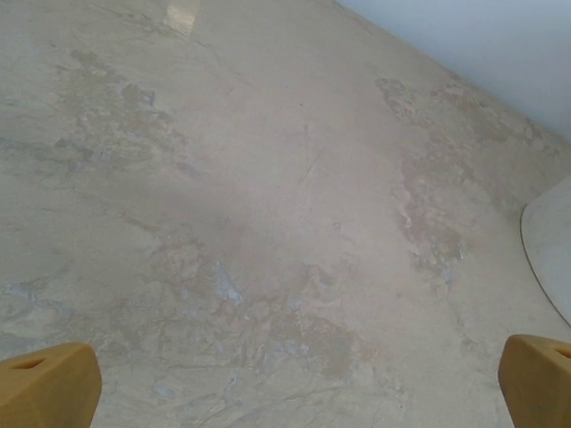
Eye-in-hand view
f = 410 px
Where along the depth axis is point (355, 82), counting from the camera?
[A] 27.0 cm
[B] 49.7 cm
[B]
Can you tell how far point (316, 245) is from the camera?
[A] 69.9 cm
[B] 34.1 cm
[B]
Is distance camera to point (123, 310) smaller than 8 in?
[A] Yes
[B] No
[B]
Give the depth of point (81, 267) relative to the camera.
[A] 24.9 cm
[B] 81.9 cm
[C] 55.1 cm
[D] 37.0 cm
[A]
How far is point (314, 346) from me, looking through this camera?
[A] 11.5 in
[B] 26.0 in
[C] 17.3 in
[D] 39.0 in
[A]
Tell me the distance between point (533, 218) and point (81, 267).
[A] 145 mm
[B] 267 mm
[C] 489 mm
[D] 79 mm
[C]
